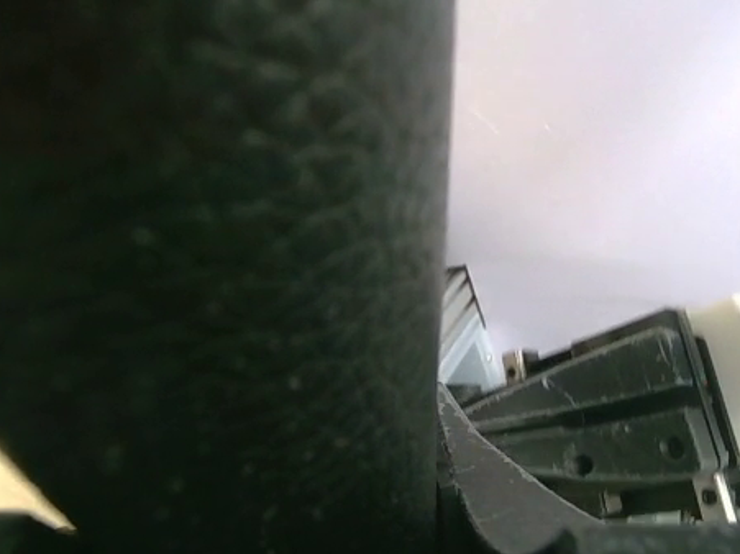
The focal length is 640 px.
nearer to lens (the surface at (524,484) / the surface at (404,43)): the surface at (404,43)
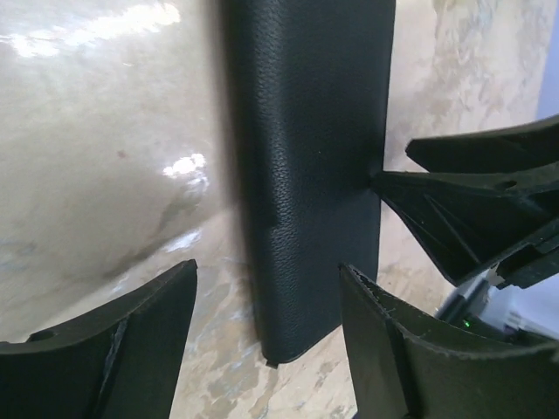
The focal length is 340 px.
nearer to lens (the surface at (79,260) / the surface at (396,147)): the surface at (79,260)
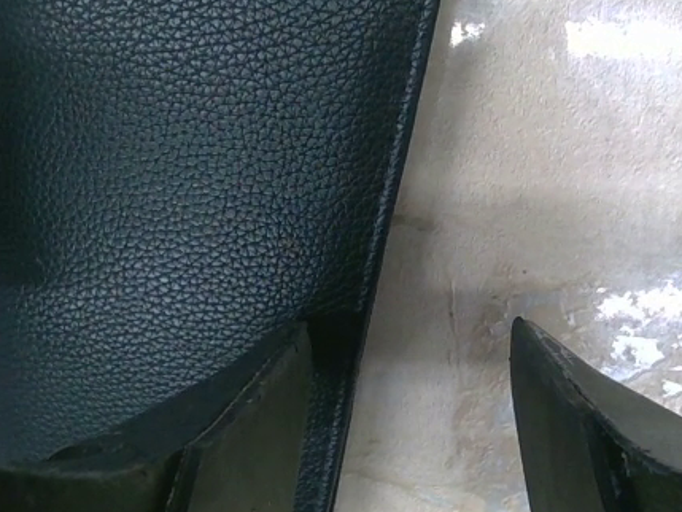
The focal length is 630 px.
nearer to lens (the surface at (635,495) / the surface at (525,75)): the surface at (635,495)
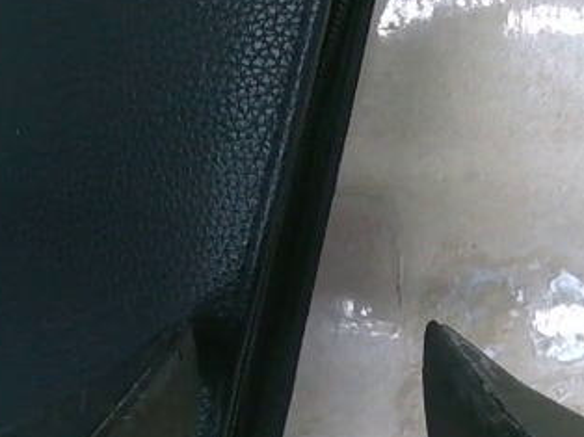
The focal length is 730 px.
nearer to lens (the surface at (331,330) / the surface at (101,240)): the surface at (101,240)
